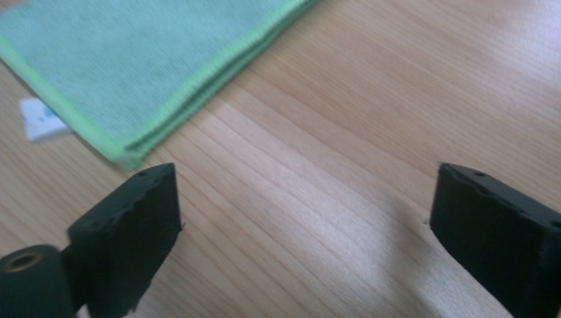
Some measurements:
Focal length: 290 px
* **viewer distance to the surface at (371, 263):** 0.10 m.
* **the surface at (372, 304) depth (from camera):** 0.10 m.
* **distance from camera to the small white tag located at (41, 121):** 0.13 m.
